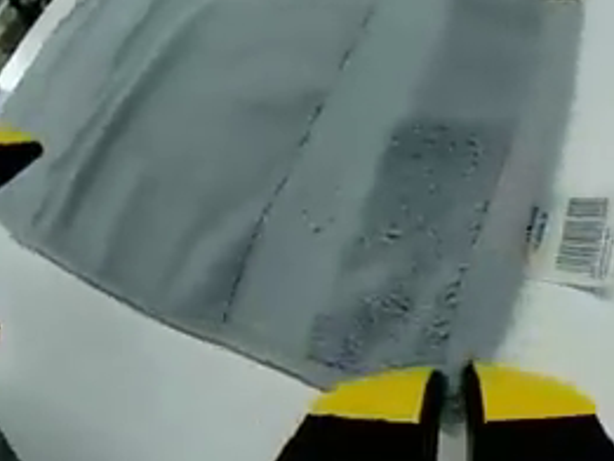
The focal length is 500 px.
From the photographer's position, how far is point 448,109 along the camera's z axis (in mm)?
169

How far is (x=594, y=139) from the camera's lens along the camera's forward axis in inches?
5.16

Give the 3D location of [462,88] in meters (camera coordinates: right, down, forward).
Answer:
(0.056, -0.052, 0.170)

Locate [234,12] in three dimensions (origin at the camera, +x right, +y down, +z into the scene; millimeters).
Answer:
(-53, -138, 302)

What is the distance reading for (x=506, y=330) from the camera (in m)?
0.13

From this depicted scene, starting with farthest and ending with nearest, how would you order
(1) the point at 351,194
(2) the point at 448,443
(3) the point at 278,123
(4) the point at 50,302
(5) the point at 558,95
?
(4) the point at 50,302 > (3) the point at 278,123 > (1) the point at 351,194 > (5) the point at 558,95 > (2) the point at 448,443

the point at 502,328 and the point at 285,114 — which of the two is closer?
the point at 502,328

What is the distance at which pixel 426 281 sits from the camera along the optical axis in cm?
14.6

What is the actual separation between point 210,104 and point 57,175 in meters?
0.17

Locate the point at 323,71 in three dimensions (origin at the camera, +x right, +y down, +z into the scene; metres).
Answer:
(0.006, -0.072, 0.219)

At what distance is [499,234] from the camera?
13.8 centimetres

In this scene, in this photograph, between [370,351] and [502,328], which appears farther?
[370,351]

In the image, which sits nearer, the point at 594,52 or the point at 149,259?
the point at 594,52

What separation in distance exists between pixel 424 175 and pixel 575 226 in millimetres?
55

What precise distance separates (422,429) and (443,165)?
0.10 m

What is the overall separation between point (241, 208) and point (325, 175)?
1.65 inches

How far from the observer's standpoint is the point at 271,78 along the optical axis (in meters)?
0.24

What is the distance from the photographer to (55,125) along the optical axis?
409 mm

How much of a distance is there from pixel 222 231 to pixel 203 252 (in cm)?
1.3

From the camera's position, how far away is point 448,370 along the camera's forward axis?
0.13 m

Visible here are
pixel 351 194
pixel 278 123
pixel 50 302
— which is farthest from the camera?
pixel 50 302

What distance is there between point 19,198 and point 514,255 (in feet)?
1.33

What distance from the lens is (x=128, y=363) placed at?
21.1cm
